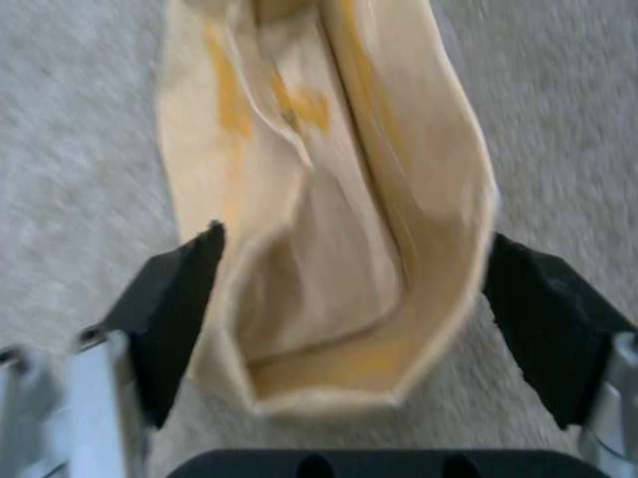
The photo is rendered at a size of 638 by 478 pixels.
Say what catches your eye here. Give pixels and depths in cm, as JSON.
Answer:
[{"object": "crumpled brown paper bag", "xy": [319, 219], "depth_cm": 16.3}]

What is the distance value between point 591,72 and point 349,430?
0.678 ft

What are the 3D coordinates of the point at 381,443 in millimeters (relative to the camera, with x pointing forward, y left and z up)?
(140, -27, -67)

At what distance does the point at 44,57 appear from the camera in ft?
0.725

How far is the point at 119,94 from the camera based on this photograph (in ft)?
0.676

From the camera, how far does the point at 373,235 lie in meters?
0.159

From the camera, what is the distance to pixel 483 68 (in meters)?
0.196

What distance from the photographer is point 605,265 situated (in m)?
0.153

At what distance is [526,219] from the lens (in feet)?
0.537

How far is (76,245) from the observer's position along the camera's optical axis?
173 millimetres

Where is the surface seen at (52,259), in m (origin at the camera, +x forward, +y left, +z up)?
(0.171, 0.142, -0.009)

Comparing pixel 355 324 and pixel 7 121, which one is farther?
pixel 7 121

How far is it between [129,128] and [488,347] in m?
0.217

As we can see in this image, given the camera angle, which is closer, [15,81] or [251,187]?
[251,187]

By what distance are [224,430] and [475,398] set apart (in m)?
0.109

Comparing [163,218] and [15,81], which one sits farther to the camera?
[15,81]

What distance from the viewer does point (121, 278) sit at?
16.6 cm

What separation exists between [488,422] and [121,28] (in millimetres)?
285
